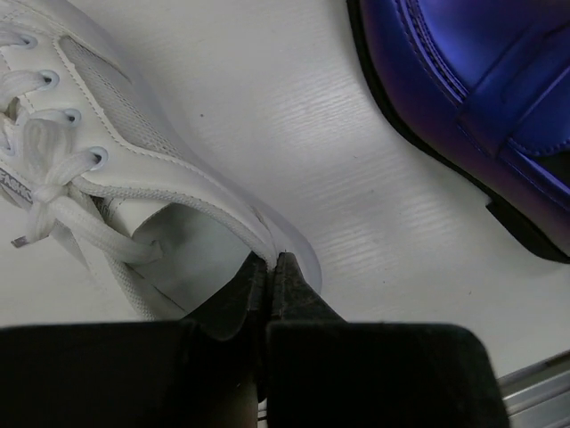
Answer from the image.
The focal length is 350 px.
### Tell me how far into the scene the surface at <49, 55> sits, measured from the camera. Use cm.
13.2 cm

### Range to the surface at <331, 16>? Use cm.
23.4 cm

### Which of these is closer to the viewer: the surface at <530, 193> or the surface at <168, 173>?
the surface at <168, 173>

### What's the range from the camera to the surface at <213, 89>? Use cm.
23.3 cm

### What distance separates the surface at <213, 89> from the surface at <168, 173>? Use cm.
13.2 cm

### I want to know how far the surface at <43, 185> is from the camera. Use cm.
11.3 cm

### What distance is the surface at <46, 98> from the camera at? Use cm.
12.4 cm

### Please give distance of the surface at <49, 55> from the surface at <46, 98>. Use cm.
2.1 cm

